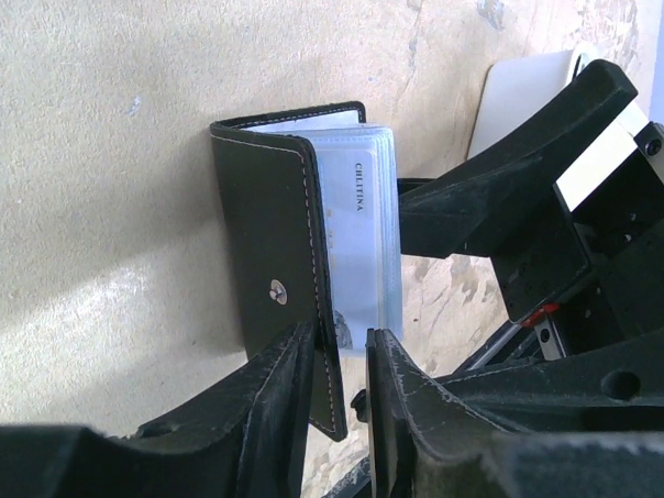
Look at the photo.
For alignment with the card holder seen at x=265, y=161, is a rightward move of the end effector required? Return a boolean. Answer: false
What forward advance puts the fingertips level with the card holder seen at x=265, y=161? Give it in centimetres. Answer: 4.3 centimetres
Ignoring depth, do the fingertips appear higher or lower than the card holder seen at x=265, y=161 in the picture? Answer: lower
